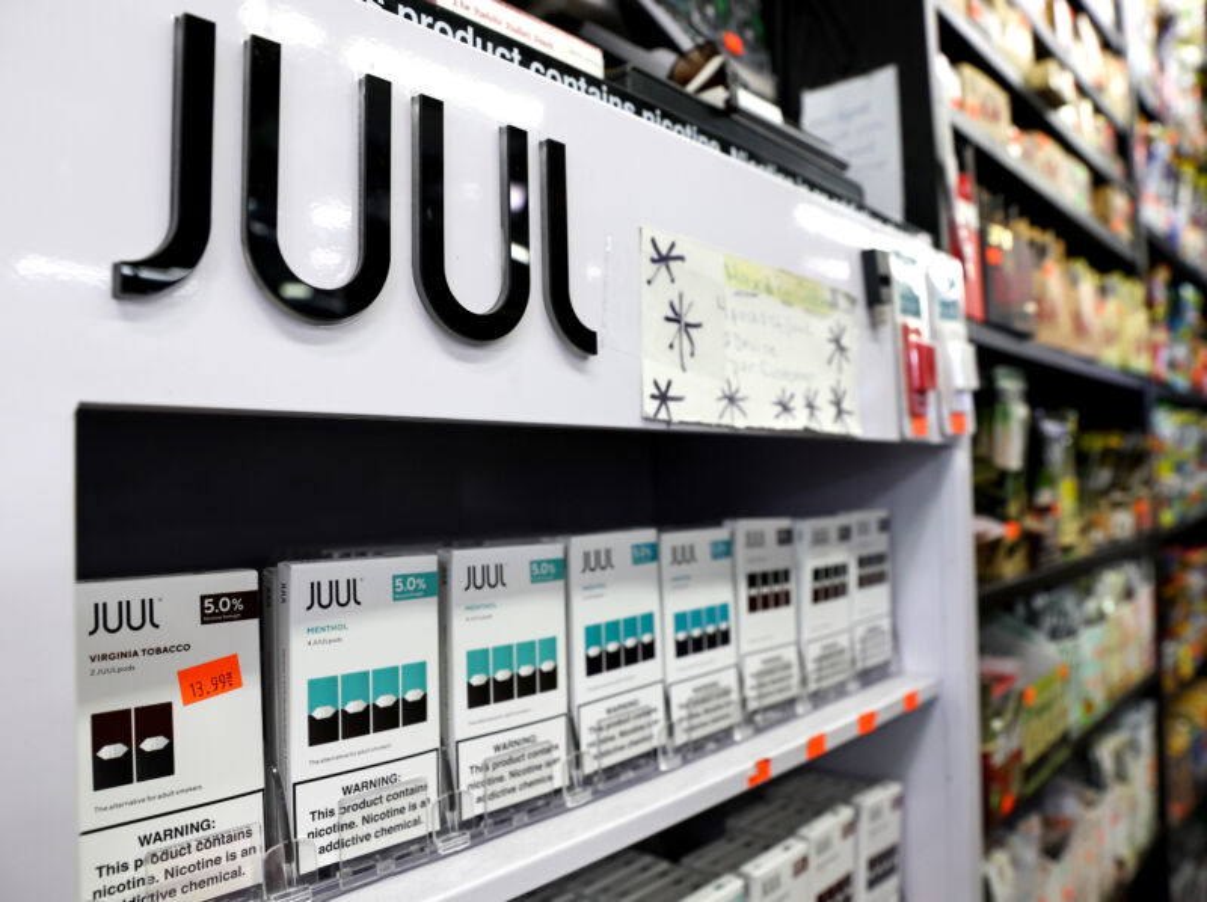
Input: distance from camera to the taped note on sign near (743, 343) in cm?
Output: 52.6 cm.
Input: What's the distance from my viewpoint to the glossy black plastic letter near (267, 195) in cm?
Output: 33.9 cm.
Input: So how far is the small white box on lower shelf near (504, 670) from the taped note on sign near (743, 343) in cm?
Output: 19.3 cm.
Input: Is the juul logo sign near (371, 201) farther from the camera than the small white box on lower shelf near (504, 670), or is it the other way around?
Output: The small white box on lower shelf.
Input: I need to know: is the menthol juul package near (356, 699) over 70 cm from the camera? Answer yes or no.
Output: No.
